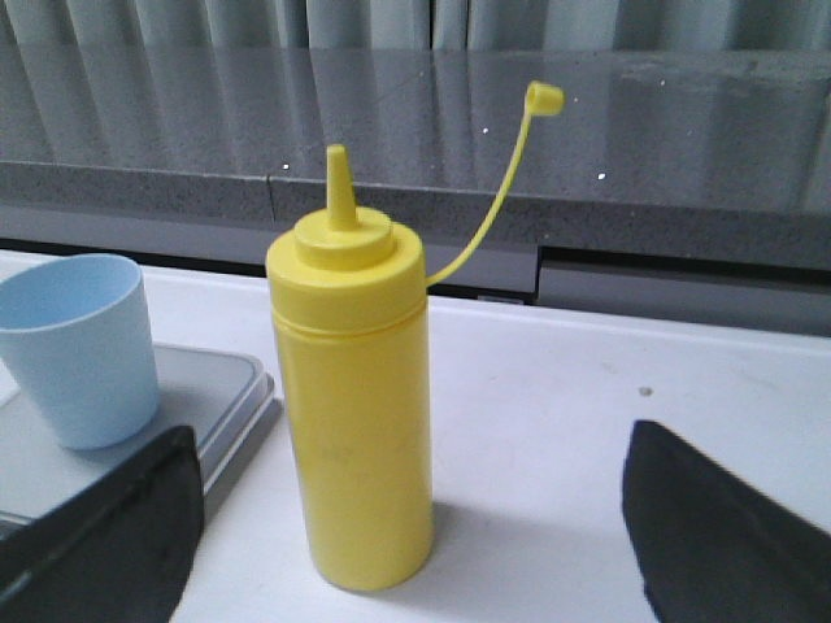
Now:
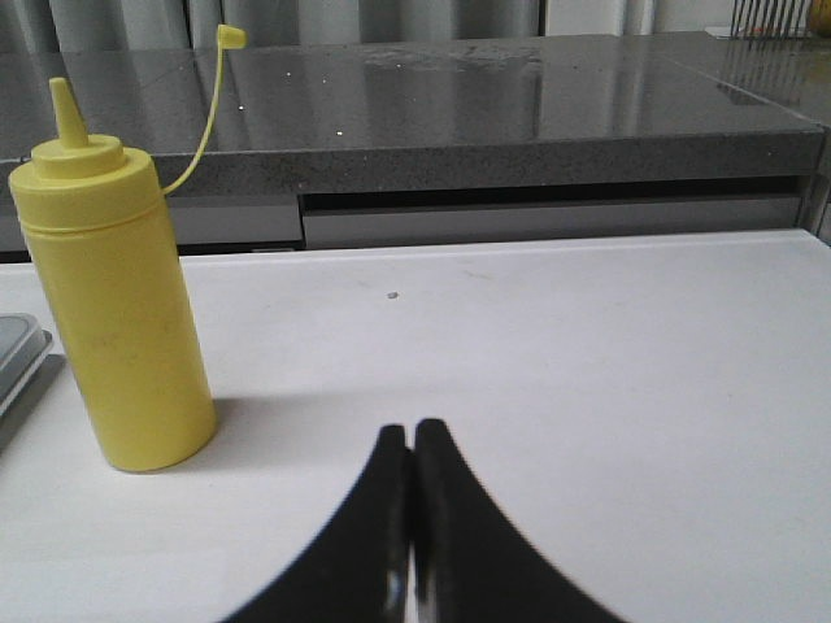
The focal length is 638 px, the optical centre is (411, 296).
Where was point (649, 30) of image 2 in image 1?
out of view
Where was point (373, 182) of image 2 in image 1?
[637, 243]
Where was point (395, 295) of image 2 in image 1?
[648, 391]
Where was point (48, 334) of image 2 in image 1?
[272, 381]
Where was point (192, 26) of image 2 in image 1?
[436, 23]
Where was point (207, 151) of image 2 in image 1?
[451, 187]
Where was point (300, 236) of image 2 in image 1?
[533, 289]
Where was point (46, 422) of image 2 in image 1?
[257, 488]
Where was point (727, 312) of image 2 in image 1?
out of view
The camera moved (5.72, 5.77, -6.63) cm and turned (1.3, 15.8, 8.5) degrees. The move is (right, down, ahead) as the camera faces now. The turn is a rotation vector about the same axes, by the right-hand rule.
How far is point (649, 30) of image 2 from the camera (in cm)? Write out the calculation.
Match in image 1: out of view, so can't triangulate
Estimated depth ≈ 103.6 cm
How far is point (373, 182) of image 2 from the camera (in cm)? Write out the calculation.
Match in image 1: (637, 243)
Lens distortion: small
With the camera's turn undone = (637, 243) rotated by (-1.3, -15.8, -8.5) degrees = (444, 242)
Disparity in x = 444 - 373 = 71 px
Pixels from centre = 444 - 411 = 33 px
Depth = (focal length * move right - pixels from centre * move ahead) / disparity = (638 * 5.72 - 33 * (-6.63)) / 71 = (3649.36 - (-218.79)) / 71 = 3868.15 / 71 = 54.5 cm
